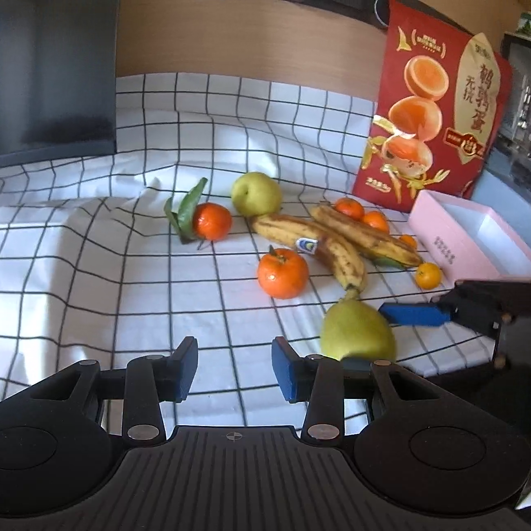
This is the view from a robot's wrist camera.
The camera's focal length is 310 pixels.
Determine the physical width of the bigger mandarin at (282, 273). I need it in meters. My estimate is 0.048 meters.
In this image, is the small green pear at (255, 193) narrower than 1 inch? Nope.
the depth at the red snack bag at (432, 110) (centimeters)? Depth: 33.9 centimeters.
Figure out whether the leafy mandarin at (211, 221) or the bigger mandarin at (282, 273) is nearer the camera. The bigger mandarin sits closer.
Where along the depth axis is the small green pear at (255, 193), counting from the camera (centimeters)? Roughly 34.4 centimeters from the viewpoint.
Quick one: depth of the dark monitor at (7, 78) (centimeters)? I'd say 21.7 centimeters.
